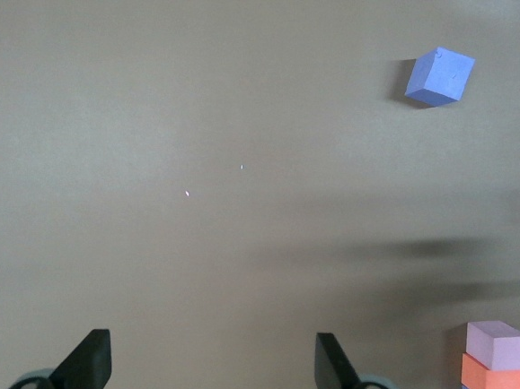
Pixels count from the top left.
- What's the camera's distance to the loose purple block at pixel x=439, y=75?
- About 509 millimetres from the camera.
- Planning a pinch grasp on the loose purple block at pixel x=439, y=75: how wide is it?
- Just about 82 millimetres.
